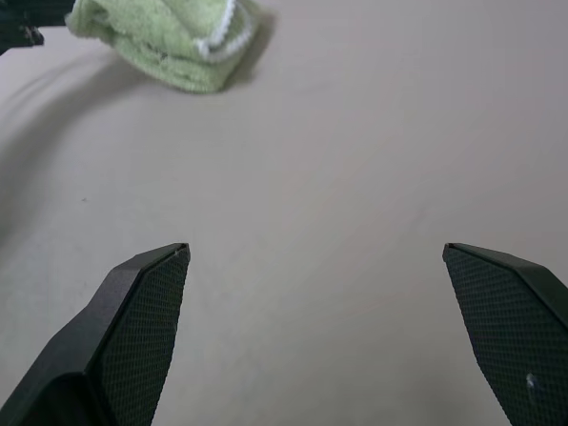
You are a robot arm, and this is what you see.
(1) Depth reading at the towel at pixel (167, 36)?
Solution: Approx. 283 mm
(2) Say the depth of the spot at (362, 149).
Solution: Approx. 207 mm
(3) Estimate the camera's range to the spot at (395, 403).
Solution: Approx. 123 mm
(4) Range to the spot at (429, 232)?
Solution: Approx. 162 mm
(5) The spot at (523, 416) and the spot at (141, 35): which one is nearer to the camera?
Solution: The spot at (523, 416)
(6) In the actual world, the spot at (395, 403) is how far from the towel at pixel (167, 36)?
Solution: Approx. 284 mm
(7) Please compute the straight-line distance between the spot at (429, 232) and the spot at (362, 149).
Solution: Approx. 65 mm
